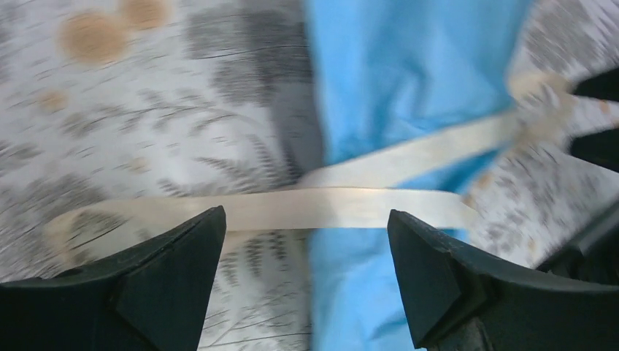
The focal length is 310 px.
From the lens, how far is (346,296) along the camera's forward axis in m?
0.19

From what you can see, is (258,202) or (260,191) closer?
(258,202)

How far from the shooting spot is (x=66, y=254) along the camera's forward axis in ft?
0.64

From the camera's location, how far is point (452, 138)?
222mm

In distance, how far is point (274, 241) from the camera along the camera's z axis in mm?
239

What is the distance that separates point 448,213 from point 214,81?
201 mm

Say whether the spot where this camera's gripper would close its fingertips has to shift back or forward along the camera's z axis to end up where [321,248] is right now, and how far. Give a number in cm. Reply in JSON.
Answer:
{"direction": "forward", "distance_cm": 4.2}

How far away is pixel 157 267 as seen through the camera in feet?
0.28

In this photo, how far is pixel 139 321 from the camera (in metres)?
0.08

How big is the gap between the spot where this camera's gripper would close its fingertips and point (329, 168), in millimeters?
55

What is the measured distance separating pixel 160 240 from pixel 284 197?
0.356ft

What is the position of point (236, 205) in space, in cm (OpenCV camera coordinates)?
(-5.4, 2.0, 23.0)

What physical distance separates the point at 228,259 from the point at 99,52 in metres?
0.17

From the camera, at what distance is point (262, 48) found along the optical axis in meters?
0.26

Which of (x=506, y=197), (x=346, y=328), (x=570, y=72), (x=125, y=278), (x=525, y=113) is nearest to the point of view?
(x=125, y=278)

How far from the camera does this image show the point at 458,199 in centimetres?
23.2

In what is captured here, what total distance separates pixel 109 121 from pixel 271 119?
4.48 inches

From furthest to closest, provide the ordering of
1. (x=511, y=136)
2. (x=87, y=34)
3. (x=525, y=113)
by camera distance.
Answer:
(x=525, y=113), (x=511, y=136), (x=87, y=34)

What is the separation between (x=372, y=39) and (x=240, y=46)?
10.9 cm

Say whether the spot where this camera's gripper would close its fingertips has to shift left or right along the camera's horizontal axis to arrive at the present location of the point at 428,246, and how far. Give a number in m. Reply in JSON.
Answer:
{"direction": "right", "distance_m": 0.040}

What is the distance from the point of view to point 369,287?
19.8cm

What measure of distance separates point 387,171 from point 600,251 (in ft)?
1.08

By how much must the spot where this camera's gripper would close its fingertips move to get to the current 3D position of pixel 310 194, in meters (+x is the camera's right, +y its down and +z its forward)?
(0.002, -0.009, 0.049)

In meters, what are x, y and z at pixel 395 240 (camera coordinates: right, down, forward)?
(0.038, 0.028, 0.140)

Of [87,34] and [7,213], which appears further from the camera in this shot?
[87,34]

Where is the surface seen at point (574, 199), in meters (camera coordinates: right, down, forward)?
(0.308, 0.025, 0.363)

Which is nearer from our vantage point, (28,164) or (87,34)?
(28,164)
